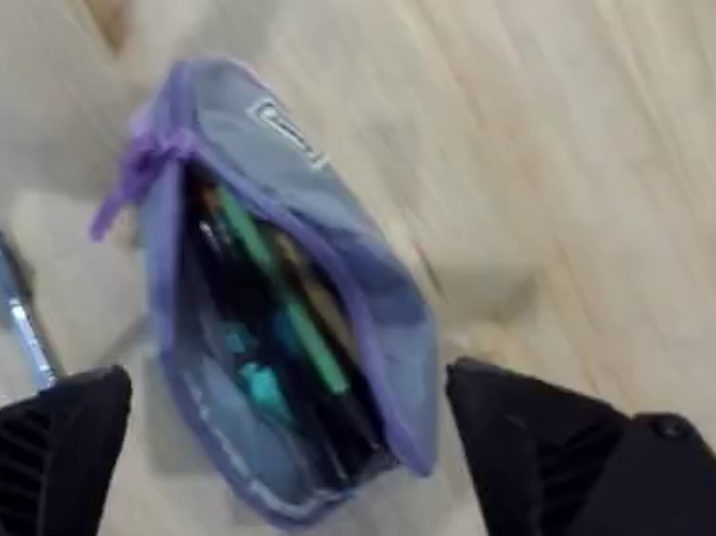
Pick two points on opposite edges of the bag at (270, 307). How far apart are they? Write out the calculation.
True size ≈ 20.1 cm
Opposite edges: (141, 113), (380, 472)
Apparent size = sqrt((380 - 141)^2 + (472 - 113)^2) = 431 px
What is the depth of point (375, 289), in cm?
28.4
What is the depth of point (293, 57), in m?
0.355
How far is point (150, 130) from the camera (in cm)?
27.1
